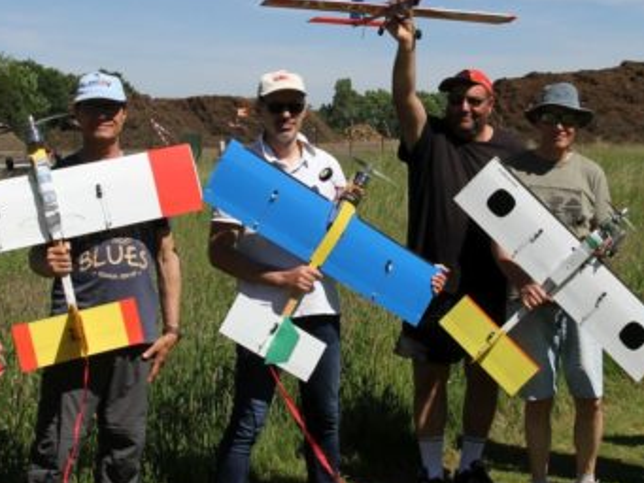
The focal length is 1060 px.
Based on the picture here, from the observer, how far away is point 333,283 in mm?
4865

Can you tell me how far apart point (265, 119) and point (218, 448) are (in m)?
1.68

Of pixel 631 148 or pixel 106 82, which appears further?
pixel 631 148

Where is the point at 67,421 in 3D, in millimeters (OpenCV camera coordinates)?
(-1040, 736, 4276)

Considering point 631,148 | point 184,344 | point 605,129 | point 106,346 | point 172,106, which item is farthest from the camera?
point 172,106

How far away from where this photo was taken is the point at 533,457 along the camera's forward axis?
545cm

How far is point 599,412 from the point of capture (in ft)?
17.9

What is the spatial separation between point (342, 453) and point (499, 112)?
4805cm

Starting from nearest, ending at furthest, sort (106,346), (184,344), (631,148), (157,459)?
(106,346) → (157,459) → (184,344) → (631,148)

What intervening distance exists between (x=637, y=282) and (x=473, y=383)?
4379 millimetres

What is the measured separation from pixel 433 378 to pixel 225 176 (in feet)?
5.93

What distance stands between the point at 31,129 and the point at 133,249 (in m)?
0.64

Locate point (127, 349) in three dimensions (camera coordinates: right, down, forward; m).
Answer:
(-0.81, 0.45, 4.37)

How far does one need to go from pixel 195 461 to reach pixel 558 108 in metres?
2.57

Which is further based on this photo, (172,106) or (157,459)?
(172,106)

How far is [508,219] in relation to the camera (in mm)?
4861

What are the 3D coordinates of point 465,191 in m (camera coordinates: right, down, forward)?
(0.66, -0.23, 4.85)

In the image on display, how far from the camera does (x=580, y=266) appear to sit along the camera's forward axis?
486 centimetres

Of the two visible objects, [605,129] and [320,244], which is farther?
[605,129]

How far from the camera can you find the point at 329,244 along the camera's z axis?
4514mm

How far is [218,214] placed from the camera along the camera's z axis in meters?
4.64

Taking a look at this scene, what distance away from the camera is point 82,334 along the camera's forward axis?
162 inches

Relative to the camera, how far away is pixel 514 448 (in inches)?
269
